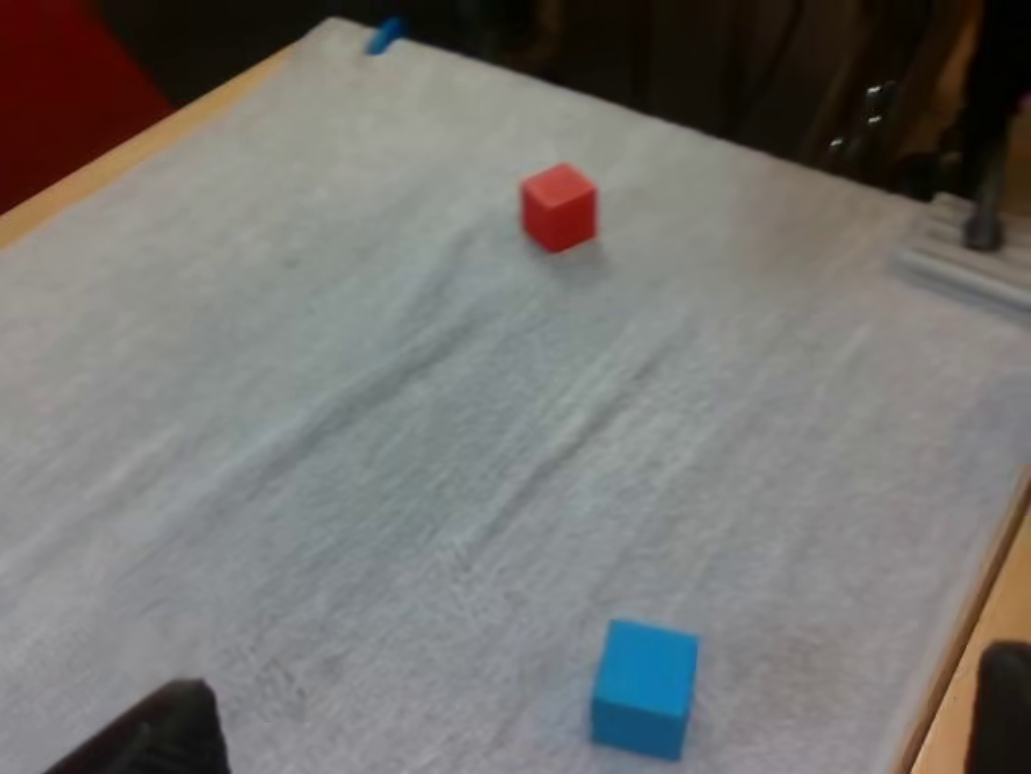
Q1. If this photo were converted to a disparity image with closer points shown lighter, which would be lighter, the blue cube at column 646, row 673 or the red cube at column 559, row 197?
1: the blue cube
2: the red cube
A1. 1

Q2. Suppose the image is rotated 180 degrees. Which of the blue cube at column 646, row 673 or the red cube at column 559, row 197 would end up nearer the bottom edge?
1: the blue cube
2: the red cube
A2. 2

